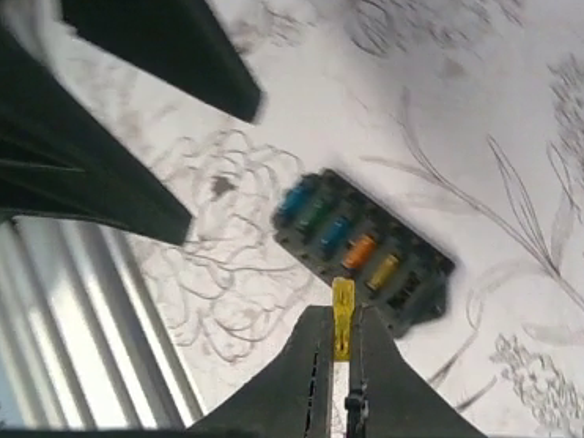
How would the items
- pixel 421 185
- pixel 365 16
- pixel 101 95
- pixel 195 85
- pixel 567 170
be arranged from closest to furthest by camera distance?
1. pixel 195 85
2. pixel 567 170
3. pixel 421 185
4. pixel 365 16
5. pixel 101 95

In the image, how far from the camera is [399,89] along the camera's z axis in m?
0.36

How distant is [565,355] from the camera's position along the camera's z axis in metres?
0.30

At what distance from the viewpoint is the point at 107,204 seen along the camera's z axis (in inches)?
7.33

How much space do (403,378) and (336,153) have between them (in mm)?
276

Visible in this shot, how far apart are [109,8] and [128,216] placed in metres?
0.07

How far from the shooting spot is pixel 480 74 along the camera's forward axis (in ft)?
1.12

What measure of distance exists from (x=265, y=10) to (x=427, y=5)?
10.4 cm

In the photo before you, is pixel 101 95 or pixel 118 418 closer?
pixel 118 418

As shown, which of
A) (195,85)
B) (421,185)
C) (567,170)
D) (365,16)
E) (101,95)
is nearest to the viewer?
(195,85)

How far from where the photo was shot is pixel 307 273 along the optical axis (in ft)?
1.17

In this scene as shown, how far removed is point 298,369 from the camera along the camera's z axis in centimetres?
10.0

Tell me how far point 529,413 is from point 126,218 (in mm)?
223

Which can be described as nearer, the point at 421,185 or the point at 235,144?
the point at 421,185

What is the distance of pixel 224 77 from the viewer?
8.42 inches

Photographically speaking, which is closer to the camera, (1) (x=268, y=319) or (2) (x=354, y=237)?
(2) (x=354, y=237)

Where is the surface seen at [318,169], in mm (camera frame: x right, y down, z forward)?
(16, -29, 367)

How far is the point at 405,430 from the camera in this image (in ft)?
0.25

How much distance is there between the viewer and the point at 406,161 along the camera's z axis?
0.35 m

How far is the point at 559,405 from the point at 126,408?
0.25 metres

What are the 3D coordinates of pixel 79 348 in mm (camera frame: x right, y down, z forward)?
(-135, 83, 404)

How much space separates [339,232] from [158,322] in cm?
14.1

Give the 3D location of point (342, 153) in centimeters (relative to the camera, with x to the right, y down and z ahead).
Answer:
(3.0, -3.8, 36.3)
